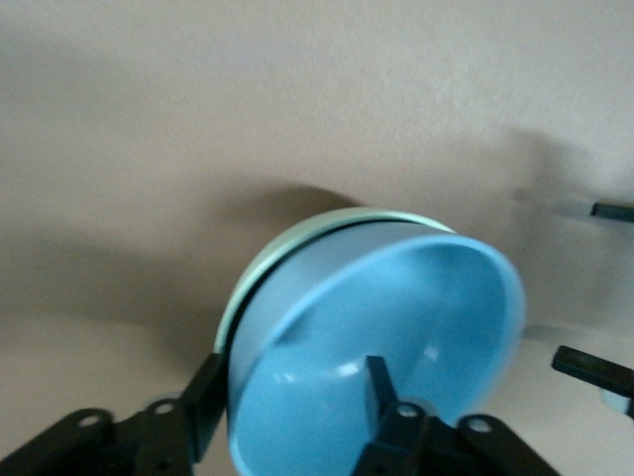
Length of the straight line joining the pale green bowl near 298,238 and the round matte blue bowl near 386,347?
9.2 centimeters.

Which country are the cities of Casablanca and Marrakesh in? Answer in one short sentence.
Casablanca and Marrakesh are in Morocco.

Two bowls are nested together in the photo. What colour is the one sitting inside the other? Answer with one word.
Blue

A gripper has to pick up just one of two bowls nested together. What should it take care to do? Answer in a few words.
Grip only one bowl's rim

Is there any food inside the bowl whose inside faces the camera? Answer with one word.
No

